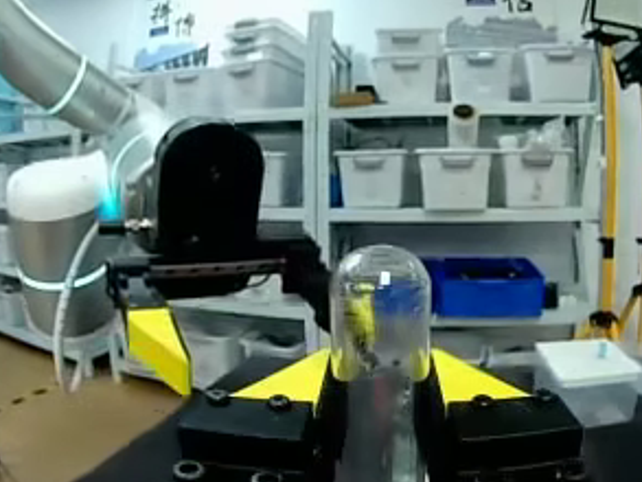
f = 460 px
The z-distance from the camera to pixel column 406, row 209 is 1.81 m.
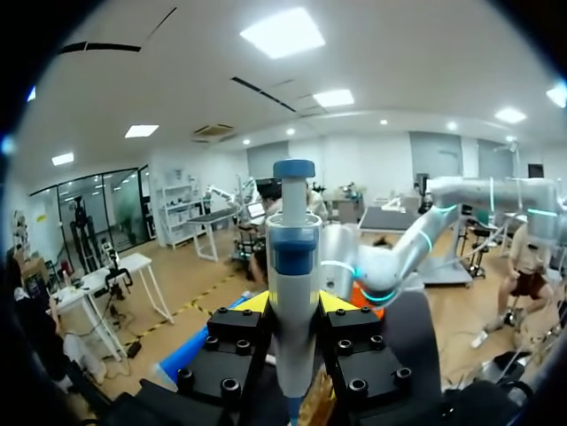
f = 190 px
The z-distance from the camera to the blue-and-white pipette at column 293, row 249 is 0.09 m.
